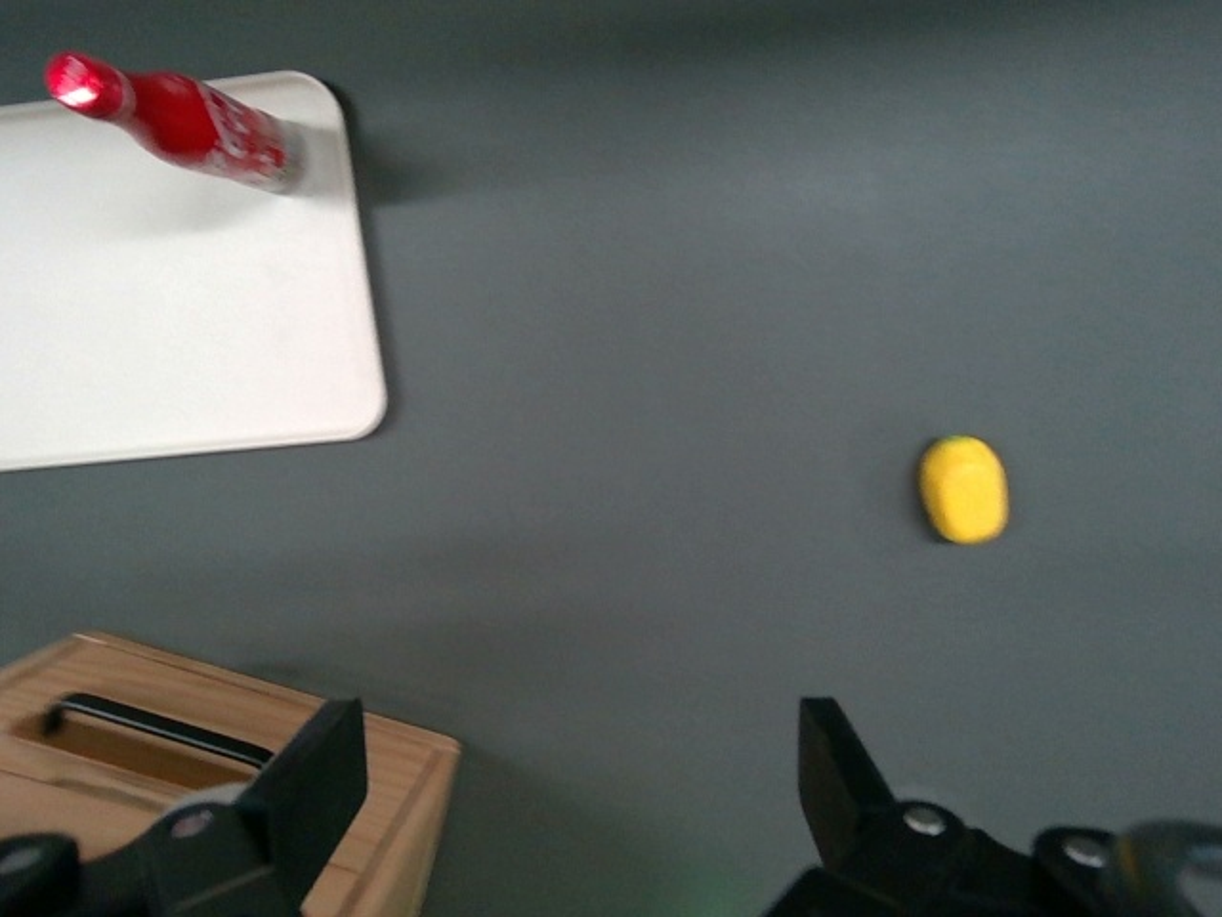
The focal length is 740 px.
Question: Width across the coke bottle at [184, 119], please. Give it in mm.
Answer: 49 mm

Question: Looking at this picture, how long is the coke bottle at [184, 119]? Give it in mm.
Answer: 156 mm

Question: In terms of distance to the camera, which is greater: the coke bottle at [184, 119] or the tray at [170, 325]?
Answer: The tray

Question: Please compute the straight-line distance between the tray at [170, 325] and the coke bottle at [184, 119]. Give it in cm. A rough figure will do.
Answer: 21 cm

